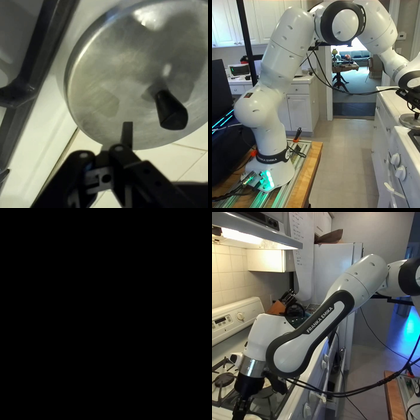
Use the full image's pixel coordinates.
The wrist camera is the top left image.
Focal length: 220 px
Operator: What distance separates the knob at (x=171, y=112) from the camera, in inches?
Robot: 6 in
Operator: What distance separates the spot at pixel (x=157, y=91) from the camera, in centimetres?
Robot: 18 cm
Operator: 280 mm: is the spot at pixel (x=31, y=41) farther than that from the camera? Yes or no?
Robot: no
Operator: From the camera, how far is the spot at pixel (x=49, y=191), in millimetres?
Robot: 93 mm
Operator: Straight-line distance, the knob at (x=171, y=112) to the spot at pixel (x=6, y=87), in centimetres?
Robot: 13 cm
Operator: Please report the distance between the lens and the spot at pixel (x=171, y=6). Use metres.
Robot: 0.14 m
